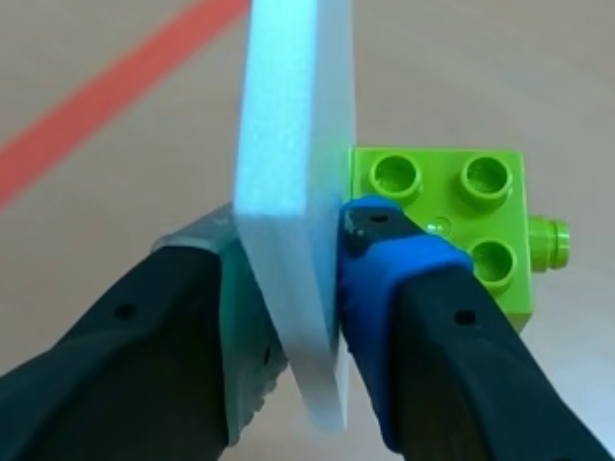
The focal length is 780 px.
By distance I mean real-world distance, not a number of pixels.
point (172, 264)–point (456, 197) distance: 0.059 m
point (612, 117) camera range: 0.310 m
range to point (172, 264): 0.105 m
